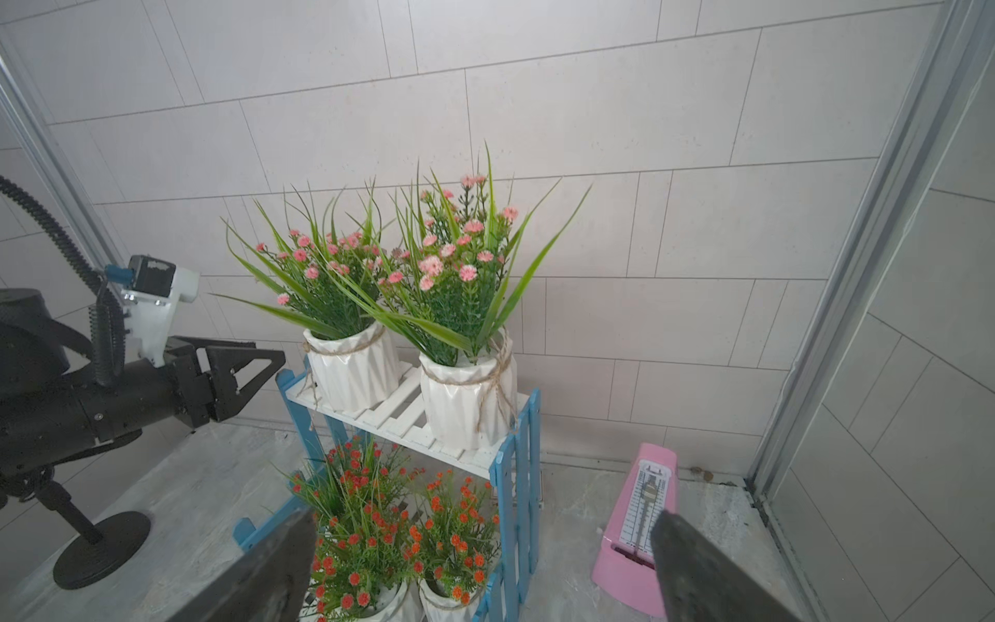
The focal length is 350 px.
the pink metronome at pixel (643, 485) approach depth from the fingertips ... 0.220 m
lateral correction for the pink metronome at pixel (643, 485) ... right
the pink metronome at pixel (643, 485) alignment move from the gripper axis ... 0.180 m to the right / 0.244 m down
